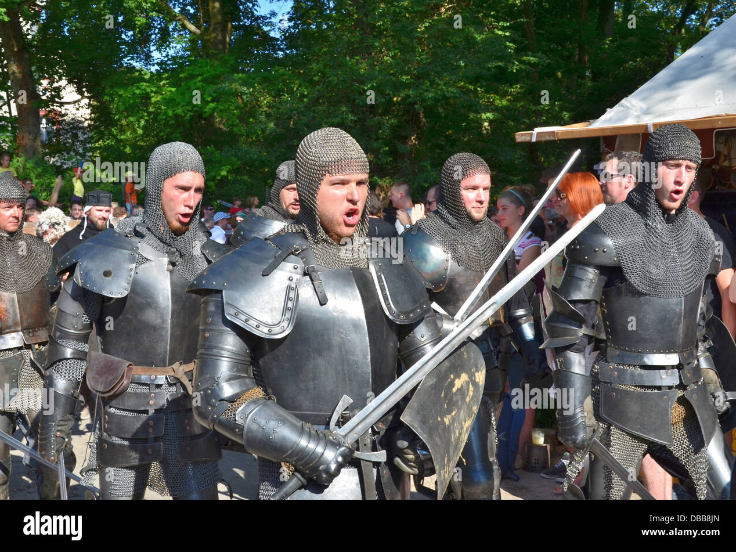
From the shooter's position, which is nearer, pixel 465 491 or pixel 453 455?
pixel 453 455

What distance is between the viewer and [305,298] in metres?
2.63

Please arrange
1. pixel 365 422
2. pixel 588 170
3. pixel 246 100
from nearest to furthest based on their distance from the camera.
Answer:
pixel 365 422 → pixel 588 170 → pixel 246 100

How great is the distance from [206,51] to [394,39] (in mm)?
6060

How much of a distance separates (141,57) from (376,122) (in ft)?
23.7

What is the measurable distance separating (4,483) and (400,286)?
317 centimetres

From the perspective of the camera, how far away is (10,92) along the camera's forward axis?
63.6 ft

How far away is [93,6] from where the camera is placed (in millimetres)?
17281

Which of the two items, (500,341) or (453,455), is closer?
(453,455)

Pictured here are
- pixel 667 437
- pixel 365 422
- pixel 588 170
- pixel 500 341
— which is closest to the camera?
pixel 365 422

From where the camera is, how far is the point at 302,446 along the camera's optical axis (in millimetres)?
2280

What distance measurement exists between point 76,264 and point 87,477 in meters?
1.19

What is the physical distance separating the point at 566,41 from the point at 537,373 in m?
12.5

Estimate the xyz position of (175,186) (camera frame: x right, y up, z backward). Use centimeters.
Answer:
(-99, 46, -375)

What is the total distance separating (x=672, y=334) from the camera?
3.57 m

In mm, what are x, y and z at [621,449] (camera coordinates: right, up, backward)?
(1267, -866, -3633)

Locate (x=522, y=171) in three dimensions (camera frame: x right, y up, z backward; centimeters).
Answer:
(302, 205, -1429)

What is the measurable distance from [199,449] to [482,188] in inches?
95.3

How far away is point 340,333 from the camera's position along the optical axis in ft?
8.58

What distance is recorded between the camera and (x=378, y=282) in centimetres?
278

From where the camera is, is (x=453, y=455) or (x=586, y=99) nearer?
(x=453, y=455)

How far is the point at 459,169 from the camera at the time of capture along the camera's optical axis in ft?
15.7

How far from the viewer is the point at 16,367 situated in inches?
188
